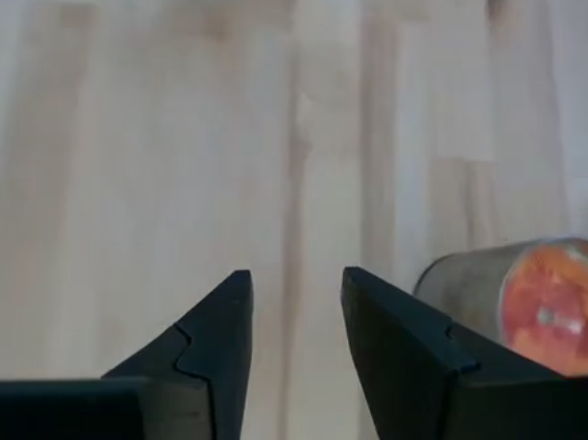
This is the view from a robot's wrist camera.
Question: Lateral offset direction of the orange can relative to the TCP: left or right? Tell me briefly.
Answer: Right, I think.

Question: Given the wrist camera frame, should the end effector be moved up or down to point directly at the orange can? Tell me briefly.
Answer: Down, as the camera sees it.

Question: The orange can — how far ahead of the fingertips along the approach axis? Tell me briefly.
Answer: Close to 70 millimeters.

